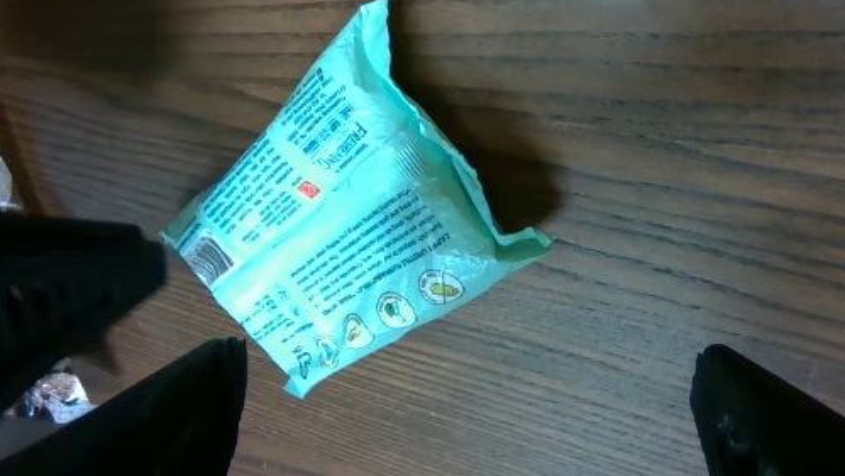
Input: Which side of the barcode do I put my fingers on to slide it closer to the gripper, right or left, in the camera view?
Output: left
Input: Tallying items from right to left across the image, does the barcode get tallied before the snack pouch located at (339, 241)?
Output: no
